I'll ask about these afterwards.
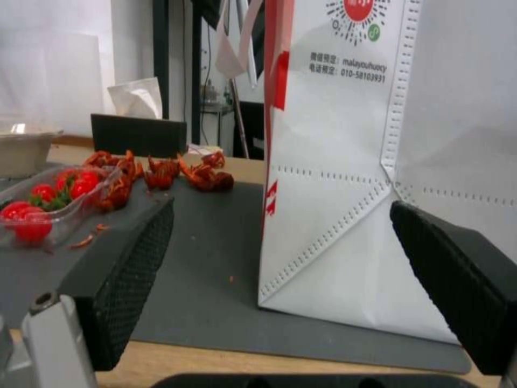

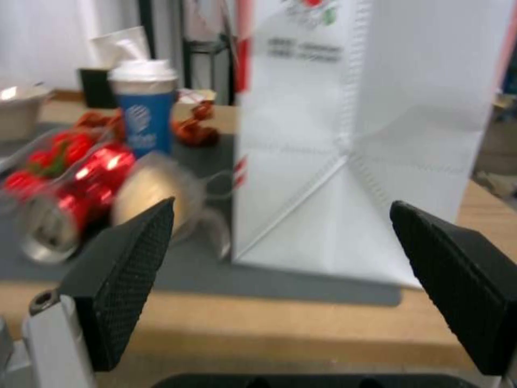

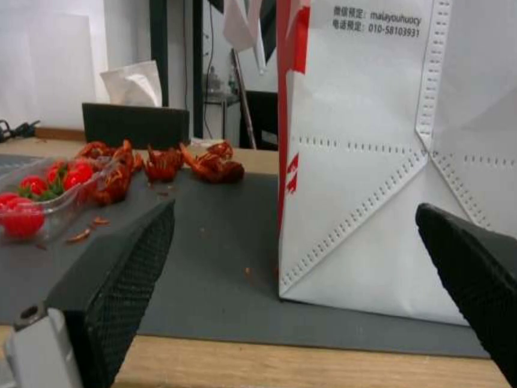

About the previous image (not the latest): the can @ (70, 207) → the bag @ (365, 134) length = 277 mm
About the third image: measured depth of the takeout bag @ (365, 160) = 195 mm
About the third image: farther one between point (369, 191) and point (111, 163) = point (111, 163)
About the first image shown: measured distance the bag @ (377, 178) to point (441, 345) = 114 mm
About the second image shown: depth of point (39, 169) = 366 mm
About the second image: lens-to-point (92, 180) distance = 292 mm
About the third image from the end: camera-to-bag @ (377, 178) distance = 195 mm
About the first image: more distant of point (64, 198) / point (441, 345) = point (64, 198)
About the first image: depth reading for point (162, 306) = 226 mm
